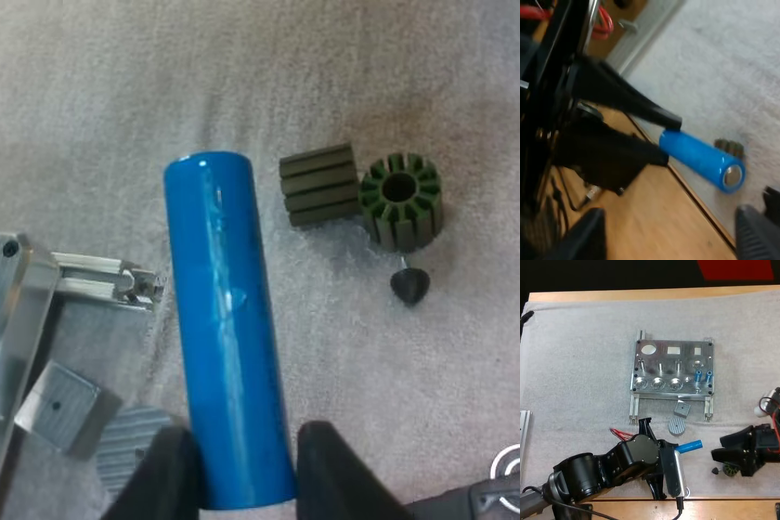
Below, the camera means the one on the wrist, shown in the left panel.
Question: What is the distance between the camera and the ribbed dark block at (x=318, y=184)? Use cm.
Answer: 35.9 cm

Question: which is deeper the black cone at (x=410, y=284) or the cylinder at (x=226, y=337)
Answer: The black cone

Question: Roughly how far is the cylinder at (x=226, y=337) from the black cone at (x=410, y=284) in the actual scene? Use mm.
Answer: 258 mm

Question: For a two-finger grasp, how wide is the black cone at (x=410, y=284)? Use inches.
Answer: 0.7 in

